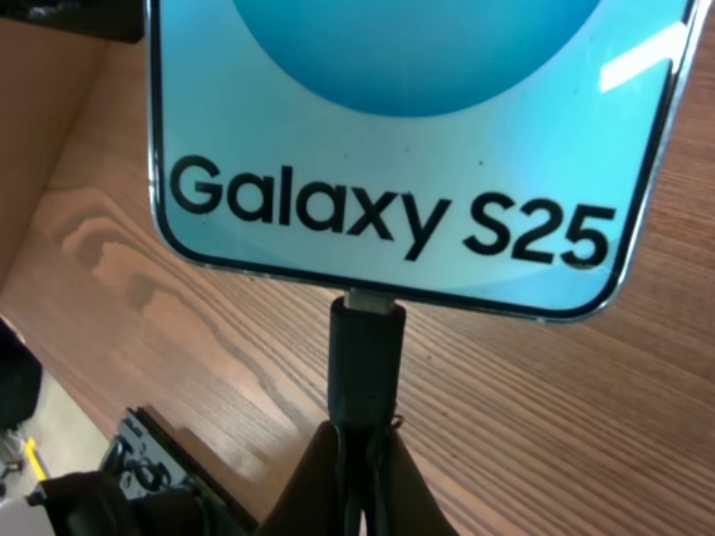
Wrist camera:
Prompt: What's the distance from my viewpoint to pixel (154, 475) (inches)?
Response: Around 17.8 inches.

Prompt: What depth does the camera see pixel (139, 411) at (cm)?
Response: About 51.5 centimetres from the camera.

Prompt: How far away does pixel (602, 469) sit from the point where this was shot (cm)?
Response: I'd estimate 30.5 centimetres.

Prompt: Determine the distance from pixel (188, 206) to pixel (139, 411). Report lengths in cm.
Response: The distance is about 51.4 centimetres.

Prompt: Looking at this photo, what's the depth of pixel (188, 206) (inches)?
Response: Approximately 2.9 inches.

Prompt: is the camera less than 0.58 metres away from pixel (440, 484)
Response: Yes.

